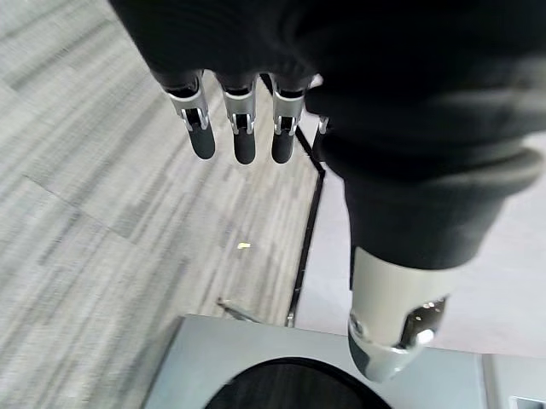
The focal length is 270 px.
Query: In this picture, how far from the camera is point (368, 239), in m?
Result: 0.095 metres
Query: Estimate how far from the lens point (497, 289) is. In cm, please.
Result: 86.0 centimetres
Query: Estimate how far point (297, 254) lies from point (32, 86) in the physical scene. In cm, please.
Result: 104.5 centimetres
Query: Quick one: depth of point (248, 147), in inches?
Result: 7.1 inches
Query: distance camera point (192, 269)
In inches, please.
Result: 30.7 inches
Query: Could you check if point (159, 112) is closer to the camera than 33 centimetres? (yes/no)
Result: no
